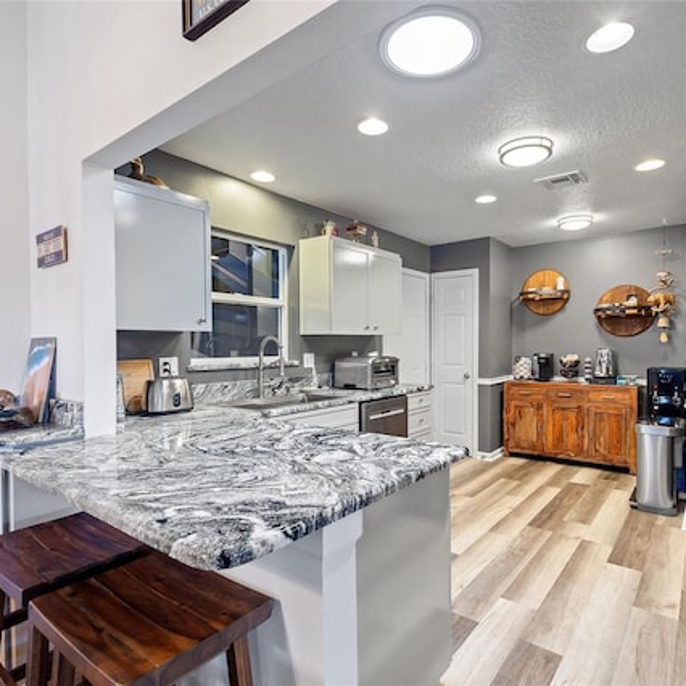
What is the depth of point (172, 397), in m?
2.307
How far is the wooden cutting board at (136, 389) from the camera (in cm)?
237.3
